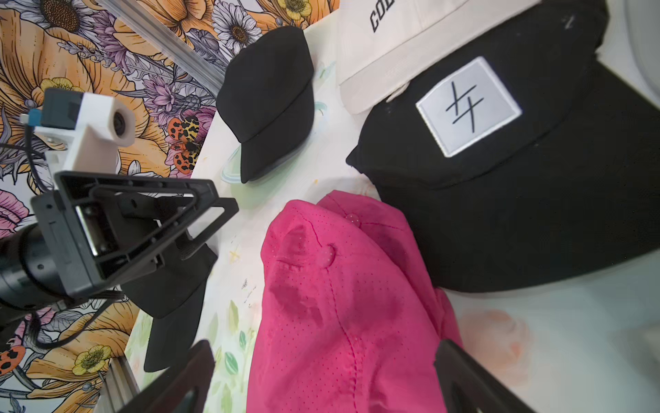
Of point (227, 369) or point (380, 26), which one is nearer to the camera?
point (380, 26)

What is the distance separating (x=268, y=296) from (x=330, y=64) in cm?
33.9

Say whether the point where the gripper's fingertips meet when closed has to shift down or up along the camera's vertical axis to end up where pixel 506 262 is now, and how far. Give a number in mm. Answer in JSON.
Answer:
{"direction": "up", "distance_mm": 25}

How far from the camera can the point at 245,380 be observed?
27.3cm

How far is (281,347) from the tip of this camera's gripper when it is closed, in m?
0.06

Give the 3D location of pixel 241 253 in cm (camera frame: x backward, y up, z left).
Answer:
(-35.3, -5.4, 12.6)

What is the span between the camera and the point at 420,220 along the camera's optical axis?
0.19 m

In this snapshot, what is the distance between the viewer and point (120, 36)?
1.648ft

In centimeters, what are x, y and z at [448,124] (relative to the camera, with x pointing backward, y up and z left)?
(-17.0, 6.3, -9.2)

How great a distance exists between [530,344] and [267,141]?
0.38 meters

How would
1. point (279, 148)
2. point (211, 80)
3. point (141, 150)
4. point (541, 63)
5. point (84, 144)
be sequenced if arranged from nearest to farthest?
1. point (541, 63)
2. point (84, 144)
3. point (279, 148)
4. point (141, 150)
5. point (211, 80)

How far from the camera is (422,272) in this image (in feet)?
0.52

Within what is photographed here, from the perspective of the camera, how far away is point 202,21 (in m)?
0.49

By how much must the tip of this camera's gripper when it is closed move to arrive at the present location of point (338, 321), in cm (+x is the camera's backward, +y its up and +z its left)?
(-4.4, -0.9, -0.8)

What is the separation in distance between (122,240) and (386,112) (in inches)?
8.36

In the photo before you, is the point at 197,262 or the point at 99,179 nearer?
the point at 99,179

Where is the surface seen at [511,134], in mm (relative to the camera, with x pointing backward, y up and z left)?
(-156, 51, -127)

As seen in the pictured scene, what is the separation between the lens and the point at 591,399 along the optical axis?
12.2 centimetres

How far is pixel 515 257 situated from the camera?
0.14 meters

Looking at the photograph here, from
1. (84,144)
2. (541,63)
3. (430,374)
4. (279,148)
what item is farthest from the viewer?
(279,148)

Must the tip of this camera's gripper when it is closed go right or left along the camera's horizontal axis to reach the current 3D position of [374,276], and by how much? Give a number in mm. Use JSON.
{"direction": "right", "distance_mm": 31}

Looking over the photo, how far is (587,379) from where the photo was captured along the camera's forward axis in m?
0.12

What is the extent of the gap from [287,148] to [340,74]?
0.388 feet

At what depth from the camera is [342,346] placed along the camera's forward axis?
13.7 cm

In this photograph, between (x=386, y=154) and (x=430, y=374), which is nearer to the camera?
(x=430, y=374)

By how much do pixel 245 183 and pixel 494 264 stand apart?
36.8 cm

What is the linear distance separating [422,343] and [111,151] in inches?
11.10
